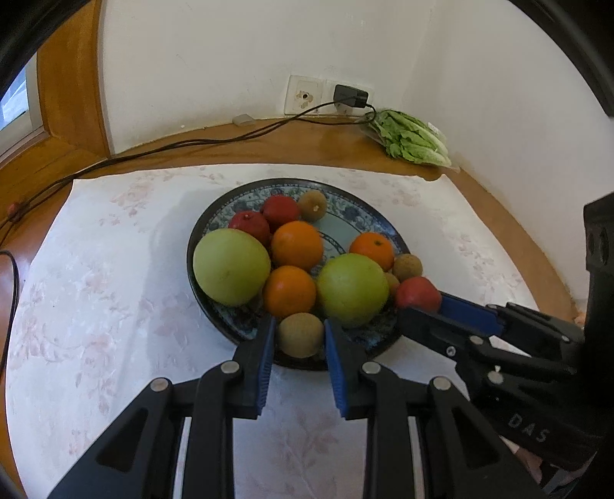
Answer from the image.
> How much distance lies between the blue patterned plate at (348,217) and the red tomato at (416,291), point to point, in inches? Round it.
4 inches
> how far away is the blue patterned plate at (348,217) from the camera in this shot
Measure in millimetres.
219 millimetres
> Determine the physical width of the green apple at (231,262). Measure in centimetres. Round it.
4 centimetres
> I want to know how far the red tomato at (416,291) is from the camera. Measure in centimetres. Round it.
13 centimetres
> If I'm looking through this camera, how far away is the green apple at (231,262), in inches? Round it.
4 inches
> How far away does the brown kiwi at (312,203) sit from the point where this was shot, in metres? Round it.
0.19 metres
